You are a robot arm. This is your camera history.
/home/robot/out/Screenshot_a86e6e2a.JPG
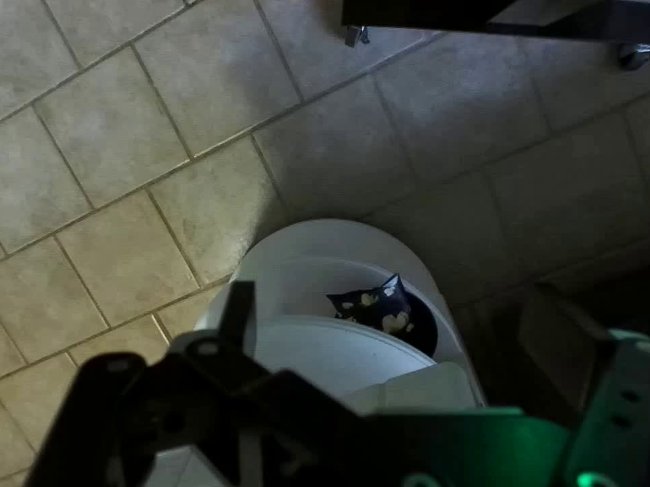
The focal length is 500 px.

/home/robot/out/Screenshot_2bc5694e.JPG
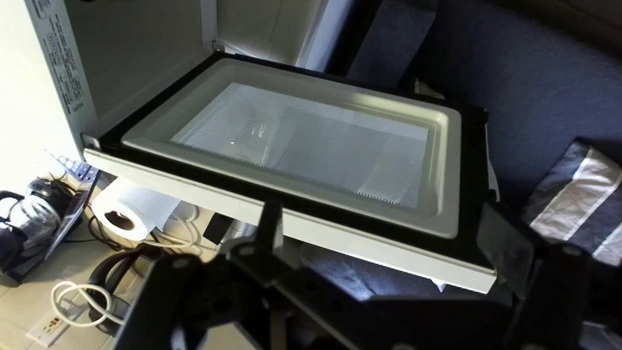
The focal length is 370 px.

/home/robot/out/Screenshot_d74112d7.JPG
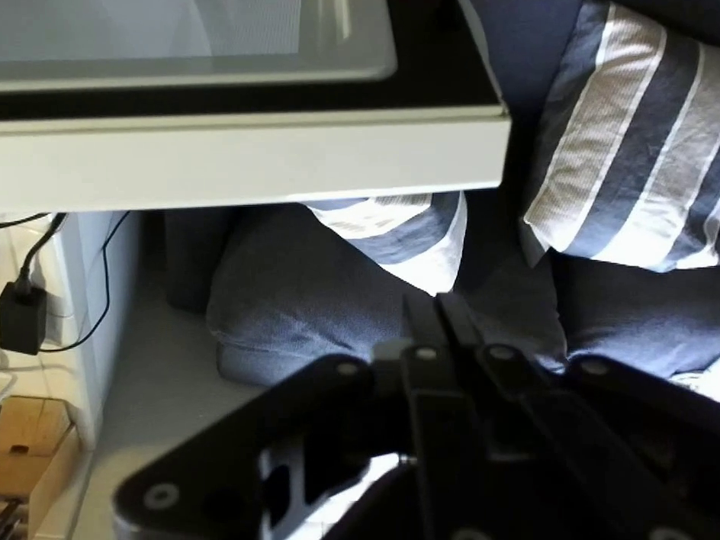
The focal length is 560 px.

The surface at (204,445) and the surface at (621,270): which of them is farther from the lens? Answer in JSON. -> {"estimate": "surface at (621,270)"}
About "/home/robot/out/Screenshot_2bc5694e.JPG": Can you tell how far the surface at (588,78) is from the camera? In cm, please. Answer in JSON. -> {"estimate_cm": 89.9}
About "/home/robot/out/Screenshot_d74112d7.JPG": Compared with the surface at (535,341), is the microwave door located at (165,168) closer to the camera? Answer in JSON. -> {"estimate": true}
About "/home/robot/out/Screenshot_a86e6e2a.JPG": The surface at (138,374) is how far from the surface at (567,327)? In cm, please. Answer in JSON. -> {"estimate_cm": 11.2}
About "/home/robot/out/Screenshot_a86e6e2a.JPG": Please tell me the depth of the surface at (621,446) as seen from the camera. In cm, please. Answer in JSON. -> {"estimate_cm": 8.0}
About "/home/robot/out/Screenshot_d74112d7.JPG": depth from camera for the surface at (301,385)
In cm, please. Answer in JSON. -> {"estimate_cm": 11.4}
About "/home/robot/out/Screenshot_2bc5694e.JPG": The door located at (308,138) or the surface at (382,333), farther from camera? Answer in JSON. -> {"estimate": "door located at (308,138)"}
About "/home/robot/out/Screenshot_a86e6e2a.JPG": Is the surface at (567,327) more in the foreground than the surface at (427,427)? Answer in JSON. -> {"estimate": false}
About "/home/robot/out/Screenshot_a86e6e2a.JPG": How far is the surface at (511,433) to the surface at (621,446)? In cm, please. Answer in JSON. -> {"estimate_cm": 1.8}
